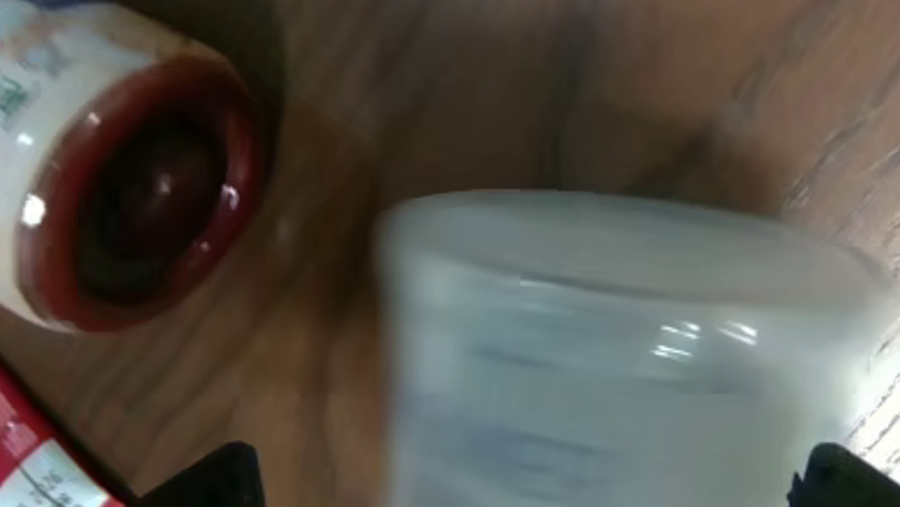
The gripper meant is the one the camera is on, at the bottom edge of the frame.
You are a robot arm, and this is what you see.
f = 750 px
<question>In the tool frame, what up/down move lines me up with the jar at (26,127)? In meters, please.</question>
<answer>0.031 m up</answer>
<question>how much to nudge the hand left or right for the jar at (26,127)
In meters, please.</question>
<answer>0.084 m to the left</answer>
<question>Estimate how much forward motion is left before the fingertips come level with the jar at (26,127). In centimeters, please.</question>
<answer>~4.9 cm</answer>
